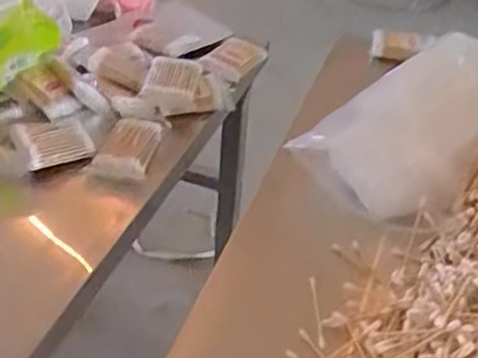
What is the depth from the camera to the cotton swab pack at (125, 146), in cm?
67.5
